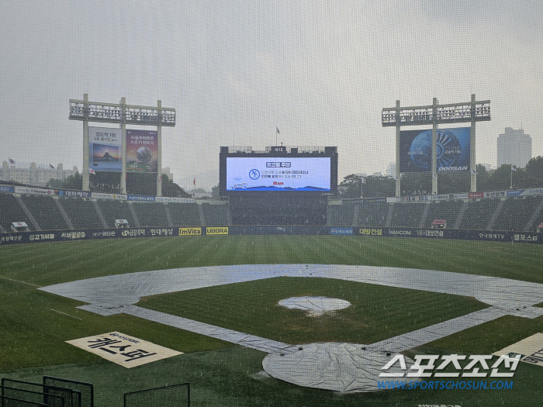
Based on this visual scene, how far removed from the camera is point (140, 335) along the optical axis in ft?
40.6

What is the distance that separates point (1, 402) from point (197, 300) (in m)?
10.4

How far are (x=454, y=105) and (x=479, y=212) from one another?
626 inches

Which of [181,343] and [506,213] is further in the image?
[506,213]

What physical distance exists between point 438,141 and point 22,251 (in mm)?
51638

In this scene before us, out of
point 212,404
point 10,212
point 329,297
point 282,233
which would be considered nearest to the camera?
point 212,404

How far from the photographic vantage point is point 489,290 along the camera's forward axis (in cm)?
1870

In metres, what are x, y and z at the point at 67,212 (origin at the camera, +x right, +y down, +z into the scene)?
(-24.84, 1.04, 52.22)

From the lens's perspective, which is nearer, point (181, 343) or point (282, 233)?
point (181, 343)

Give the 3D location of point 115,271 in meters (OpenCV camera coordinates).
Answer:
(-8.89, 3.88, 24.42)

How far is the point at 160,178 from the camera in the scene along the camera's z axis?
64.8m

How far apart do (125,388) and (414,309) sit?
33.6 ft

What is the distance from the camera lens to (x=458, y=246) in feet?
129

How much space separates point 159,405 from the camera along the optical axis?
7688mm

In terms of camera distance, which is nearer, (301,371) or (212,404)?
(212,404)

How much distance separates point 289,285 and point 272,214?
43236mm

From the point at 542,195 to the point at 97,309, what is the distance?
49039mm

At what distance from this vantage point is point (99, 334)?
40.8 feet

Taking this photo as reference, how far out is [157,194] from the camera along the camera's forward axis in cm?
6612

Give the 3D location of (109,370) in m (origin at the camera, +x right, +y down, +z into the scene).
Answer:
(-3.67, 3.80, 9.74)

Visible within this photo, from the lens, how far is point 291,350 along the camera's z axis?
10.9 meters

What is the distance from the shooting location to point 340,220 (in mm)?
67625

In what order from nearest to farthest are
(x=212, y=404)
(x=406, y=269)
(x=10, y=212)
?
1. (x=212, y=404)
2. (x=406, y=269)
3. (x=10, y=212)
